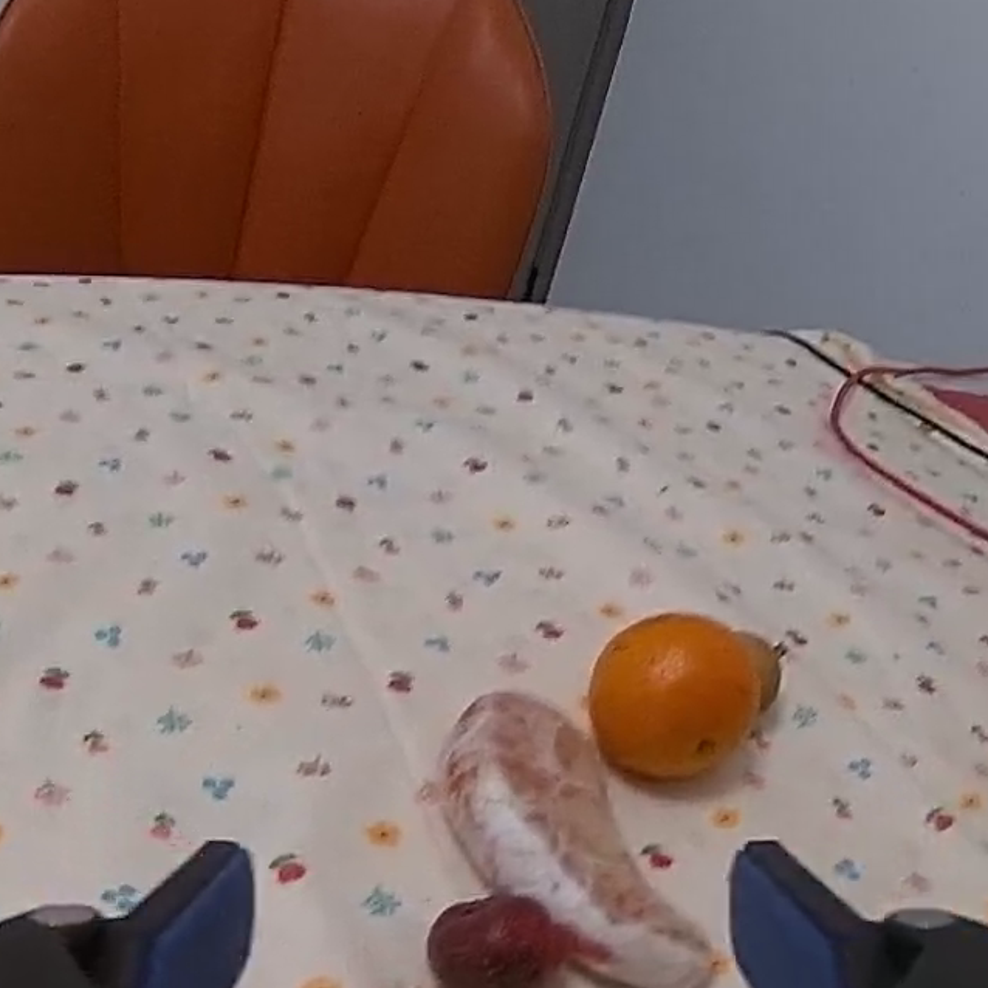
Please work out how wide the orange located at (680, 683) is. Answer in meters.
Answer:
Around 0.042 meters, I'd say.
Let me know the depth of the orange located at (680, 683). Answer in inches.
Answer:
Looks like 11.0 inches.
